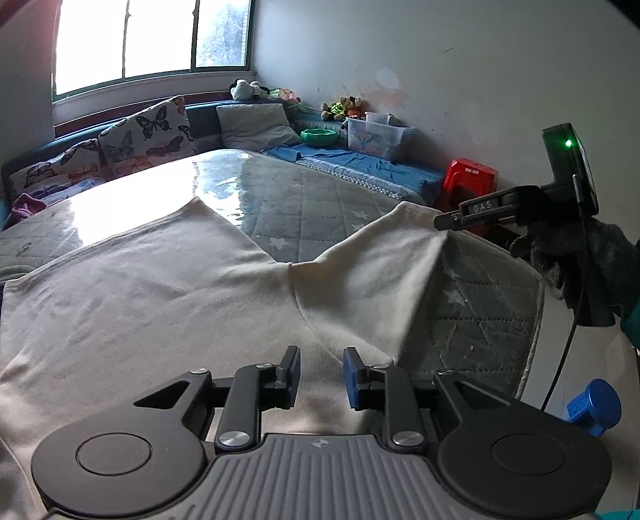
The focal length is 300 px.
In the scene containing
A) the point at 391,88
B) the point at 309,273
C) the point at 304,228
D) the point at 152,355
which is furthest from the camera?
the point at 391,88

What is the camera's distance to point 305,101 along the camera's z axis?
2375 millimetres

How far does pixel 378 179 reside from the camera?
1525mm

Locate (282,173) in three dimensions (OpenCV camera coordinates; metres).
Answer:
(-0.068, -0.192, 0.505)

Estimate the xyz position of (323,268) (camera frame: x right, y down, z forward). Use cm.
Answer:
(0.2, -1.0, 24.9)

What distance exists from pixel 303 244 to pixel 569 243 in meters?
0.267

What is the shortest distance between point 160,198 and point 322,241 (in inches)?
10.57

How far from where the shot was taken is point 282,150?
1.912 m

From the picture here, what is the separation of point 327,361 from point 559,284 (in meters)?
0.230

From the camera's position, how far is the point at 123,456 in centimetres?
4.5

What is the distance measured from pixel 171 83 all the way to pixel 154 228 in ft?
8.694

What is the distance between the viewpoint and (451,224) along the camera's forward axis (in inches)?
12.49

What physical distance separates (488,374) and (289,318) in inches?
5.99

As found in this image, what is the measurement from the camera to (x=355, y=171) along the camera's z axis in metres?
1.594

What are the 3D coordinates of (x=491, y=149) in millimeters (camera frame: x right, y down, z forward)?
(1124, -870, 1590)

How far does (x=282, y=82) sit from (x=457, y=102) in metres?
1.708

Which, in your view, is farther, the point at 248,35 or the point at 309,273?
the point at 248,35

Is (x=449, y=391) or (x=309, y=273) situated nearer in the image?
(x=449, y=391)

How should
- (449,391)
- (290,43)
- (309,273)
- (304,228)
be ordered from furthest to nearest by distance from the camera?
(290,43) > (304,228) > (309,273) > (449,391)

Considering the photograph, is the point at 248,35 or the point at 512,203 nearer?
the point at 512,203

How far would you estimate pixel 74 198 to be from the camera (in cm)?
40.2

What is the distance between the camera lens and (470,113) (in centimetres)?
156.8

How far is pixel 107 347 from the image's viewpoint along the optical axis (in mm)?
170
